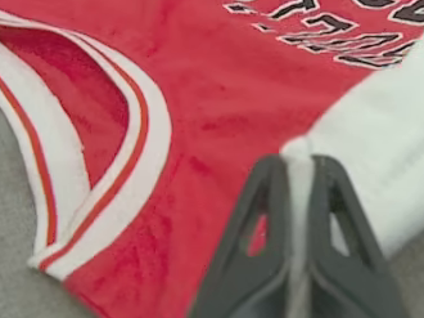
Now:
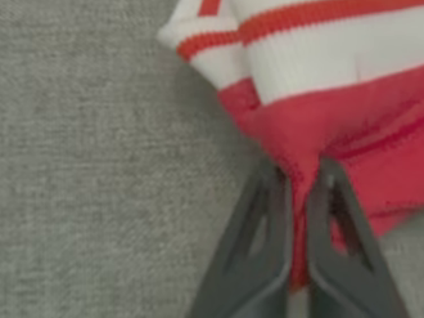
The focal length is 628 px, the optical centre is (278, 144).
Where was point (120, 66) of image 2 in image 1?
out of view
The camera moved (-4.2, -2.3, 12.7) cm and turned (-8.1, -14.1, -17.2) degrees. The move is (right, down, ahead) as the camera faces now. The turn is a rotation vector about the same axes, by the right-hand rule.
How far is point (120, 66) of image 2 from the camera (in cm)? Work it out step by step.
Same point in image 1: out of view, so can't triangulate
Depth ≈ 12.7 cm
